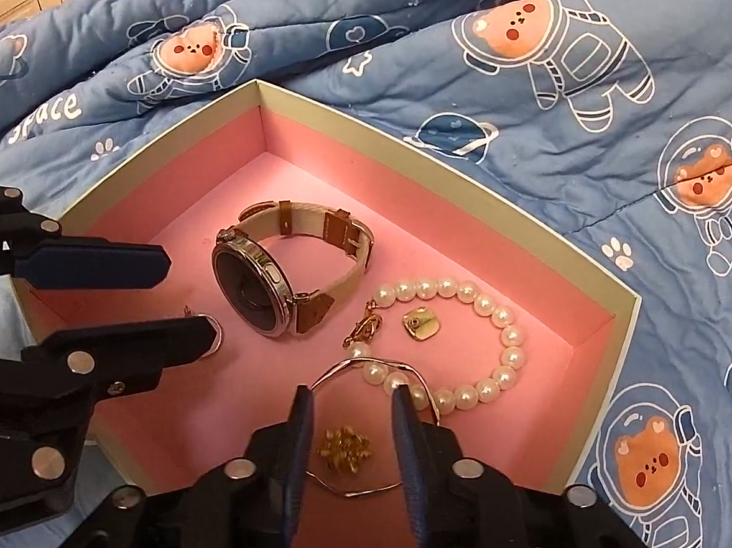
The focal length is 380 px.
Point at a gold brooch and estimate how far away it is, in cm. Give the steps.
Location: (346, 450)
Opposite edges: (324, 437), (361, 462)
Span in the image = sqrt((361 - 324)**2 + (462 - 437)**2) = 45 px
Real span ~ 1.6 cm
Distance = focal length * real span / span in the image = 380 * 1.6 / 45 = 13.5 cm
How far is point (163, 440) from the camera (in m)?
0.129
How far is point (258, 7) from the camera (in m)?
0.181
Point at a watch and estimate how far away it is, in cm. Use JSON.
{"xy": [252, 279], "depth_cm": 13.0}
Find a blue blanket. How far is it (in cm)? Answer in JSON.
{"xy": [588, 127], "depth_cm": 16.5}
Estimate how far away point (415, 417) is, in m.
0.101
